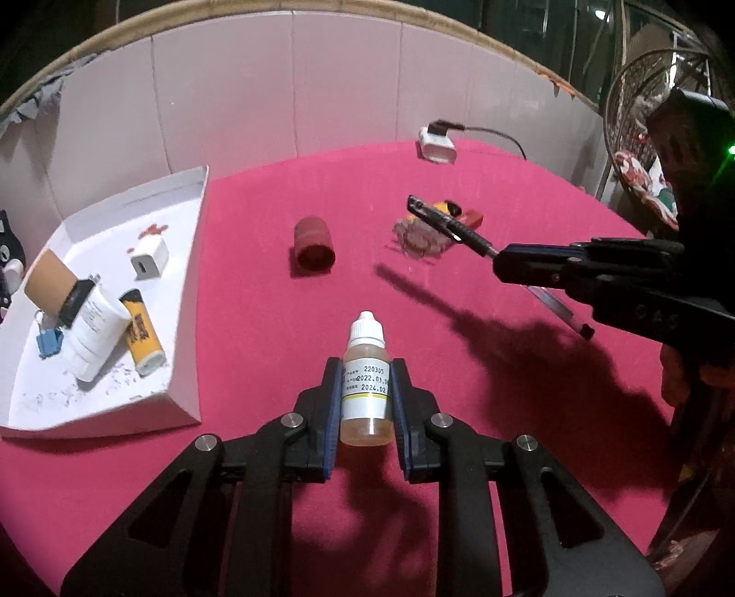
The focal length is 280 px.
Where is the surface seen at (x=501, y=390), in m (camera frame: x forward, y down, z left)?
(0.149, 0.053, -0.082)

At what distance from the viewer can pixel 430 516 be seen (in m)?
0.102

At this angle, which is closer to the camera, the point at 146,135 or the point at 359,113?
the point at 146,135

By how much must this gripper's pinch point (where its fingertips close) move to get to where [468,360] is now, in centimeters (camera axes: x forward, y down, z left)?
(3.3, 0.2, -6.5)

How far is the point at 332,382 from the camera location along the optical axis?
98mm

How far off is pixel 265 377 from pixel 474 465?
125 mm

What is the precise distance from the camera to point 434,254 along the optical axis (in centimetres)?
23.3

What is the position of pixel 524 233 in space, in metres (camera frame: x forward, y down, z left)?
(0.271, -0.074, -0.177)

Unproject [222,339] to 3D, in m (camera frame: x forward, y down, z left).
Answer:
(0.167, 0.025, 0.092)

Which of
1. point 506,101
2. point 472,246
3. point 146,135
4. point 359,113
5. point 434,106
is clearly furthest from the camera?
point 506,101

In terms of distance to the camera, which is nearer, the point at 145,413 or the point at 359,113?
the point at 145,413

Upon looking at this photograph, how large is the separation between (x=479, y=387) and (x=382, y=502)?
8.5cm

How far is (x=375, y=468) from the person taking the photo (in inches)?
4.71

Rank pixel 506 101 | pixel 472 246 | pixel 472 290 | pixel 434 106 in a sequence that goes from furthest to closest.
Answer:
pixel 506 101, pixel 434 106, pixel 472 290, pixel 472 246

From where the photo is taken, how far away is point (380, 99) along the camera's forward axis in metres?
0.399

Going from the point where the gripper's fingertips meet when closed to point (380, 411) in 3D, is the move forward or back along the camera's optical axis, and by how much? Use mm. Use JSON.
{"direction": "back", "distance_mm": 32}

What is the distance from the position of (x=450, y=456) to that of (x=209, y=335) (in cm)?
16.5

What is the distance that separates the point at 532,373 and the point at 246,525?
0.176 m

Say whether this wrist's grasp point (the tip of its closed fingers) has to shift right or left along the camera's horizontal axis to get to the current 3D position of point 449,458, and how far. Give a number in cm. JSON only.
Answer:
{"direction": "right", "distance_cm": 2.2}

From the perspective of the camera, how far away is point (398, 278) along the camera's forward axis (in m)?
0.211

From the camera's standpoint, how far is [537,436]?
0.127 m

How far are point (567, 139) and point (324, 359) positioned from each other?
1.315m

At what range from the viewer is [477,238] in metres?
0.156

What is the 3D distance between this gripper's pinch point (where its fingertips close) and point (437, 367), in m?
0.053

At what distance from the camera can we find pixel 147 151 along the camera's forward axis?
25.8 cm

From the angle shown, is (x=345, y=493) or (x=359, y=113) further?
(x=359, y=113)

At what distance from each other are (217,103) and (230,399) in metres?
0.371
